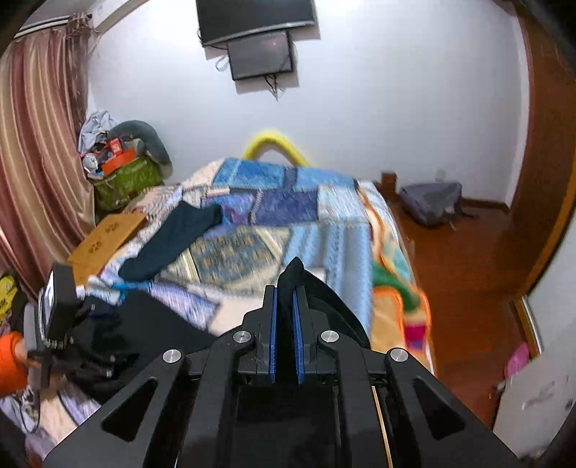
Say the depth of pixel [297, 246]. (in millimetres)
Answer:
457 mm
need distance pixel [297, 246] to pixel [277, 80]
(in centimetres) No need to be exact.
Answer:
121 cm
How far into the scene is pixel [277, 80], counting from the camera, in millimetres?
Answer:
1160 mm
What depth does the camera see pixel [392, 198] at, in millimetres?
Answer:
884 mm
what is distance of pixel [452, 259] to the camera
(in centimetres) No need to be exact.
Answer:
104 cm
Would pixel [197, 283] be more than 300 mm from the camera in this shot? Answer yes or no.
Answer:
yes
